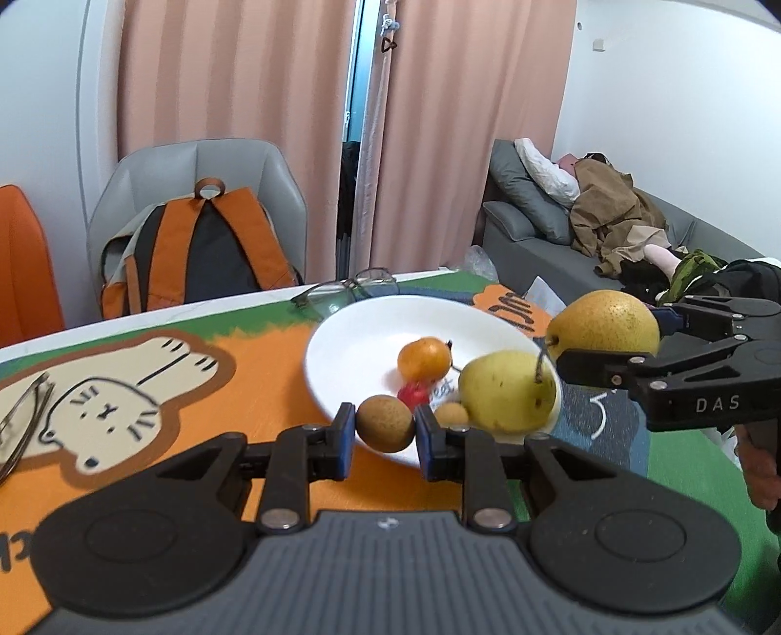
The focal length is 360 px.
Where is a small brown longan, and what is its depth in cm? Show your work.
Location: (383, 419)
Edges: (384, 395), (384, 452)
Span in pixels = 452 - 395 = 57 px
Actual span ≈ 2.3 cm
Distance = focal length * actual span / span in pixels = 360 * 2.3 / 57 = 14.5 cm
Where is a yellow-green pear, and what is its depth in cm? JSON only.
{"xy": [503, 400], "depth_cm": 22.9}
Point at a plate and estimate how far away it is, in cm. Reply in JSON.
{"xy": [351, 355], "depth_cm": 29.8}
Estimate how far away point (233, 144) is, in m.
0.659
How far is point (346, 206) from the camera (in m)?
1.619
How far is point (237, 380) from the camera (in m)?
0.284
